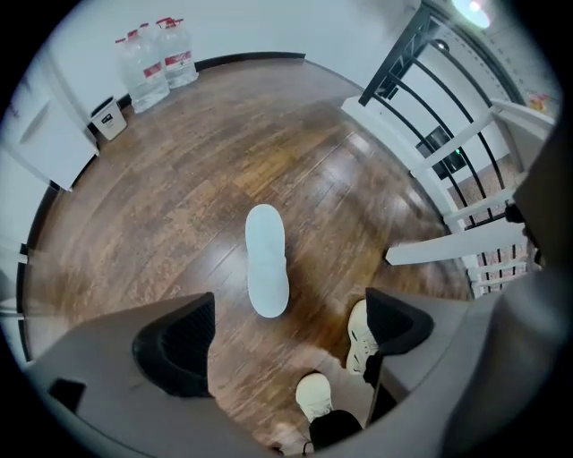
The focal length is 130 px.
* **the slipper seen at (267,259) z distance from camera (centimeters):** 37.9
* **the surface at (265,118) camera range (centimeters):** 57.4
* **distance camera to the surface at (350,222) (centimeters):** 50.7
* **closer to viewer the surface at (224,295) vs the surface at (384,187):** surface at (224,295)
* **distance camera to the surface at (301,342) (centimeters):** 34.3
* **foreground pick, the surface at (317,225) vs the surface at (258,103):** surface at (317,225)
